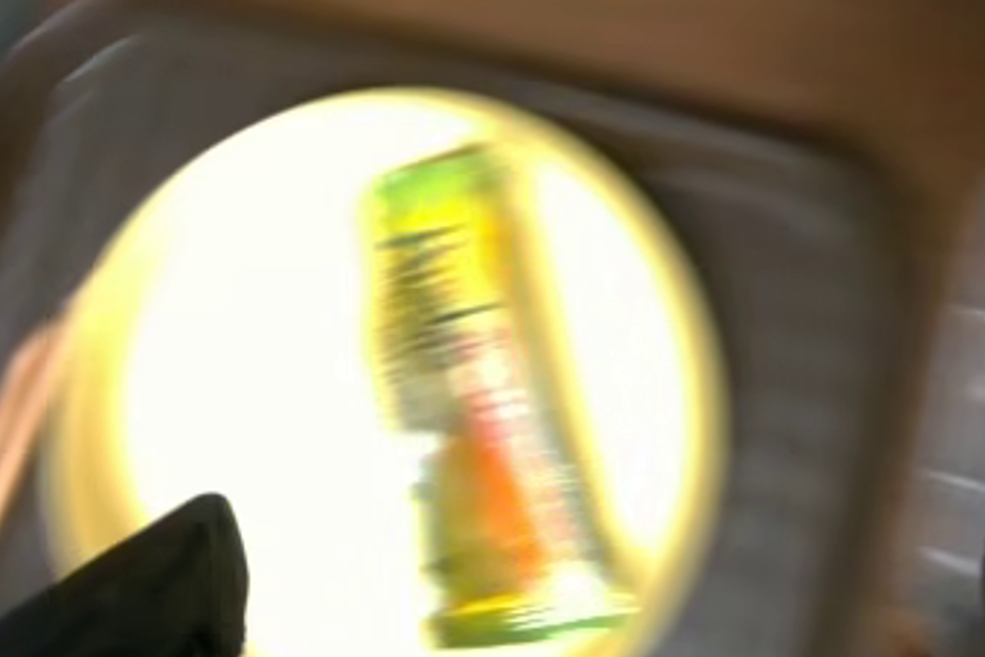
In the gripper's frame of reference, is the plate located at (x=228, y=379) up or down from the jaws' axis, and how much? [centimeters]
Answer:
The gripper should go 8.8 centimeters down.
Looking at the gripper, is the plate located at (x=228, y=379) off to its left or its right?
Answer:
From what I can see, left.
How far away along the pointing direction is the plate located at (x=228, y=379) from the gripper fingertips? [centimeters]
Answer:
Roughly 16.7 centimeters.
